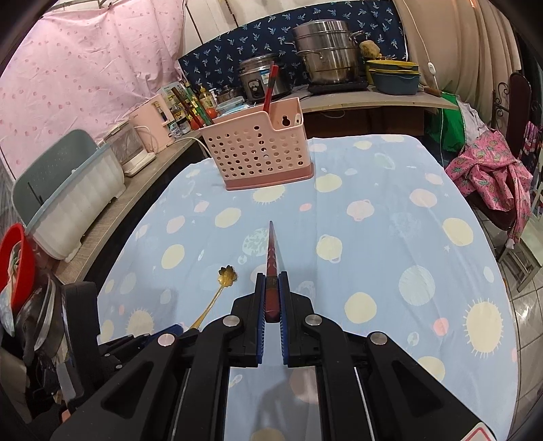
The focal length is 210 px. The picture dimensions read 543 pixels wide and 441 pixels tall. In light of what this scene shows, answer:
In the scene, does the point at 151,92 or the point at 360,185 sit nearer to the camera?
the point at 360,185

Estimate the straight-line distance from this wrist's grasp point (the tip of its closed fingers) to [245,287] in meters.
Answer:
0.133

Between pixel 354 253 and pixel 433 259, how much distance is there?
0.105 m

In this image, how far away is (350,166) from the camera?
14.72 inches

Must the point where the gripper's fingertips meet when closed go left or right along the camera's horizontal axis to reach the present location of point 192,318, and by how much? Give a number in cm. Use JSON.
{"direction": "left", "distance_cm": 10.4}

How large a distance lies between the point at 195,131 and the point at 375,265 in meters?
0.904

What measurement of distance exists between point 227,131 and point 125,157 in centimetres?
76.1

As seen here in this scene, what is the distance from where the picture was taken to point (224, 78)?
113.5 centimetres

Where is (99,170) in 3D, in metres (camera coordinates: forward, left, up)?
(0.456, 0.525, 0.174)

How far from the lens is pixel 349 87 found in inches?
28.81

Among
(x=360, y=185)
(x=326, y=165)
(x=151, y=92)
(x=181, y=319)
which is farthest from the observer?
(x=151, y=92)

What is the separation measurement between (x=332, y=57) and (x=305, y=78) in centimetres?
46.4

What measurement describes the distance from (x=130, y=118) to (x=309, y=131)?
790mm

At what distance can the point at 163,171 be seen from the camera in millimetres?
600

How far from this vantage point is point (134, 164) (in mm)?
680

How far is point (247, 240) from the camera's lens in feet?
1.008

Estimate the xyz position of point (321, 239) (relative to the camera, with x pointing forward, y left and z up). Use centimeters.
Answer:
(27.1, -6.4, -1.5)

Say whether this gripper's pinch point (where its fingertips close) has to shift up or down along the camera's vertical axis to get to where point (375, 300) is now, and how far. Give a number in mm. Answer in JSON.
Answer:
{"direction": "down", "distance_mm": 39}

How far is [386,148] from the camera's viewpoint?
395mm

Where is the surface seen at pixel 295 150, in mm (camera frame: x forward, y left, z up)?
(353, -40, 136)

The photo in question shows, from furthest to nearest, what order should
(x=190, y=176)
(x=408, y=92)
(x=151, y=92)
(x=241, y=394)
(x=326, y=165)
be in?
(x=151, y=92) → (x=408, y=92) → (x=190, y=176) → (x=326, y=165) → (x=241, y=394)

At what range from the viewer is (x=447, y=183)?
271 mm

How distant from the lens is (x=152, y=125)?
2.364ft

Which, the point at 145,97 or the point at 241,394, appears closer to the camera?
the point at 241,394

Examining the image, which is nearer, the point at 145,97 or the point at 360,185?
the point at 360,185

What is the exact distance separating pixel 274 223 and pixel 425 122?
3.012 feet

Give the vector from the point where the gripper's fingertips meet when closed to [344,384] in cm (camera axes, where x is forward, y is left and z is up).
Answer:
(-8.5, -1.9, -0.7)
